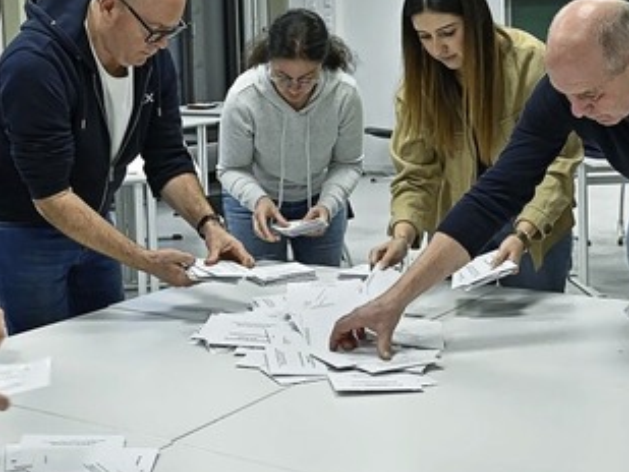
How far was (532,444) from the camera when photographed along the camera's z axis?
1561 millimetres

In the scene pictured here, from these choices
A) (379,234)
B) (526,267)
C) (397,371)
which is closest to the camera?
(397,371)

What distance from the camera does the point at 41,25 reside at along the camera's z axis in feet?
7.61

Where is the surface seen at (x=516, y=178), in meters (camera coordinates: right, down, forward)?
(0.40, -0.12, 2.25)

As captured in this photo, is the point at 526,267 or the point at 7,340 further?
the point at 526,267

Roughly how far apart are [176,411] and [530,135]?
37.9 inches

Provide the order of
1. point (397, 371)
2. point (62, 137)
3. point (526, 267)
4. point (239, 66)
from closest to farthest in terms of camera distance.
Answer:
1. point (397, 371)
2. point (62, 137)
3. point (526, 267)
4. point (239, 66)

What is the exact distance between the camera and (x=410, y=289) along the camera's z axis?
2.10m

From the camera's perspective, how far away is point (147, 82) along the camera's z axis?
2543 mm

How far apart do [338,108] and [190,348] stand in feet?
4.30

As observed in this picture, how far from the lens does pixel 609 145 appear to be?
2.26 metres

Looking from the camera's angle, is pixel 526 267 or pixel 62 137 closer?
pixel 62 137

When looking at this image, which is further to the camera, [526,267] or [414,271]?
[526,267]

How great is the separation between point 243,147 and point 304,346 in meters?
1.29

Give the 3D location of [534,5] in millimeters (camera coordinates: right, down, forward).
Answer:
(1593, -1686, 8259)

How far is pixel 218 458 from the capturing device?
1.50 metres

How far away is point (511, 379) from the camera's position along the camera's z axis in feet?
6.13

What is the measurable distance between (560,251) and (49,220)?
119 cm

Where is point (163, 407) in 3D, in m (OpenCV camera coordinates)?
(-0.23, 0.27, 1.72)

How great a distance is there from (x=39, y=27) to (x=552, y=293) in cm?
126

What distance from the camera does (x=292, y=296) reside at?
240cm

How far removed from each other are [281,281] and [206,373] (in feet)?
2.34

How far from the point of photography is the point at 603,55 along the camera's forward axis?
1.97 m
